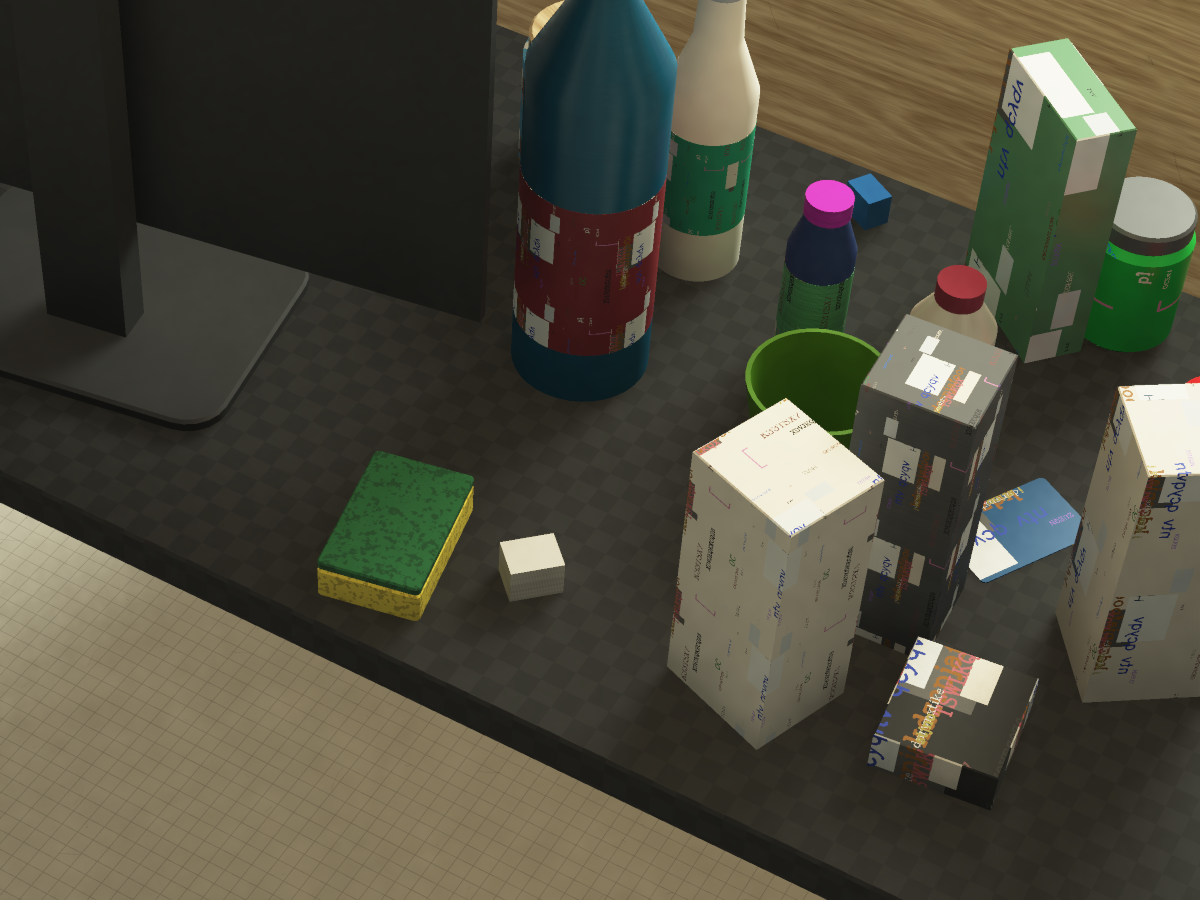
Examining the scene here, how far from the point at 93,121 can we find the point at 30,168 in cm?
6.9

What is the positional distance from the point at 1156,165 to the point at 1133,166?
0.064ft

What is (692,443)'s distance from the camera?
1.694m

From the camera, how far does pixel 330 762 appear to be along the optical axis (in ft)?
8.302

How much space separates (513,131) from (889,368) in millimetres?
507

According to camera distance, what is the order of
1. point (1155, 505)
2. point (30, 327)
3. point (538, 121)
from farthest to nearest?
1. point (30, 327)
2. point (538, 121)
3. point (1155, 505)

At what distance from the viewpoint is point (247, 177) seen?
162.1cm

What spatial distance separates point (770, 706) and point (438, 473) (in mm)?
256

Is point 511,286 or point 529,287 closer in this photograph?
point 529,287

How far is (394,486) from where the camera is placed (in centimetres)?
161.4

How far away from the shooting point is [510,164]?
1.870m

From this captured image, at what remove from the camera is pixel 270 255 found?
1.660 metres

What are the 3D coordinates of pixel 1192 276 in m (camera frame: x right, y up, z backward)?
(0.476, 0.139, -2.197)

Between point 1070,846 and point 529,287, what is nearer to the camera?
point 1070,846

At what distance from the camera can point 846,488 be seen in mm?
1428

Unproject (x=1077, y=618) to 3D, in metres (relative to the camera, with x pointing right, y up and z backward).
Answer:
(0.274, -0.097, -1.570)

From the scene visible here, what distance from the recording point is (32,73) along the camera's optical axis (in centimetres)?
158.6

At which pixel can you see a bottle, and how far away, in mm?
[819,262], 1673 mm
